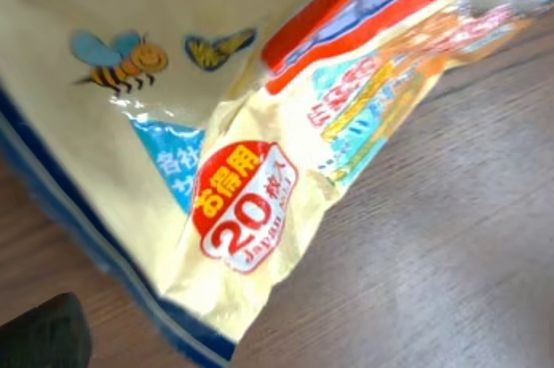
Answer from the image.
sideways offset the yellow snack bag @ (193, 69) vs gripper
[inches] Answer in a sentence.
The lateral offset of the yellow snack bag from the gripper fingertips is 1.3 inches to the left.
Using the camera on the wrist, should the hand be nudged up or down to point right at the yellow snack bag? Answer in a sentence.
For the fingers to point right at the yellow snack bag, the wrist-cam view says move up.
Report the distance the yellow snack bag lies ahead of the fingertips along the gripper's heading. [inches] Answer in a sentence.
The approach-axis offset between the TCP and the yellow snack bag is 1.6 inches.
